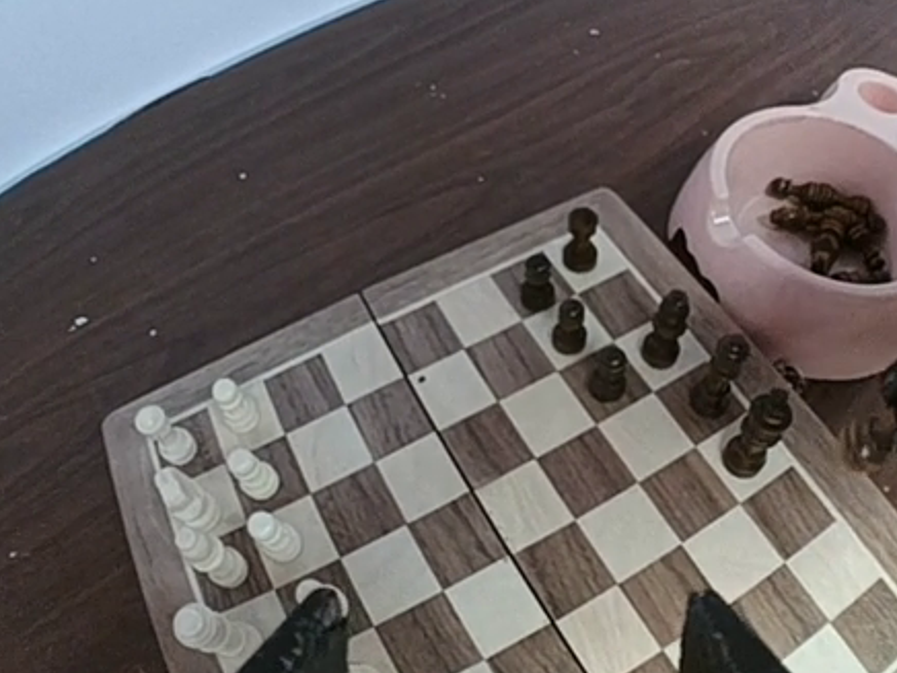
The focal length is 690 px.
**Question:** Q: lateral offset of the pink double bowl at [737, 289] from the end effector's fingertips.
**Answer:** Something like 0.11 m to the right.

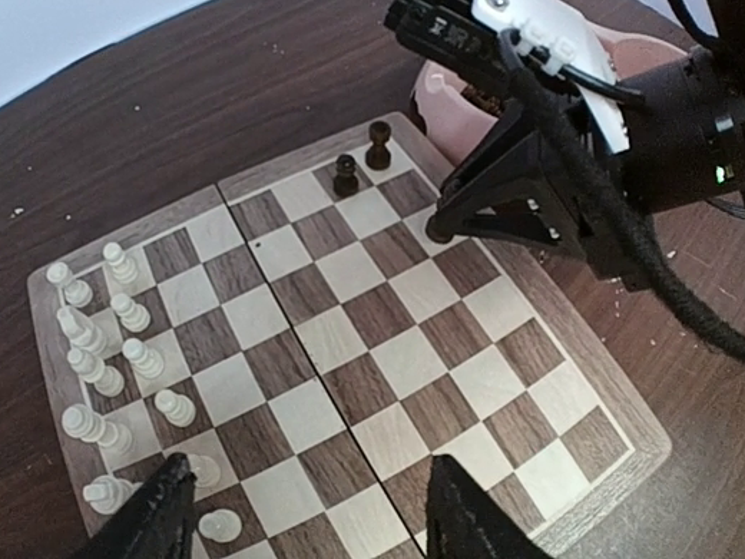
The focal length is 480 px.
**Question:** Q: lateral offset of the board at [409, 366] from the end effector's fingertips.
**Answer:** Something like 0.05 m to the right.

